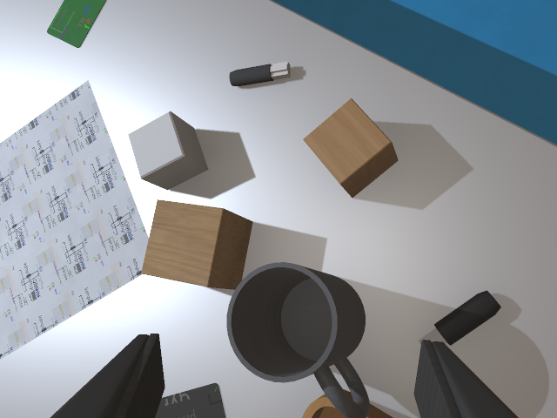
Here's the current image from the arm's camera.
From the camera, how far is the block at (352, 148) (cm)? Digits only.
=> 33.6
From the camera, how far is the mug at (298, 330) (cm)? Digits only.
=> 36.5
From the camera, how far is the plug at (464, 319) (cm)? Digits only.
=> 32.0
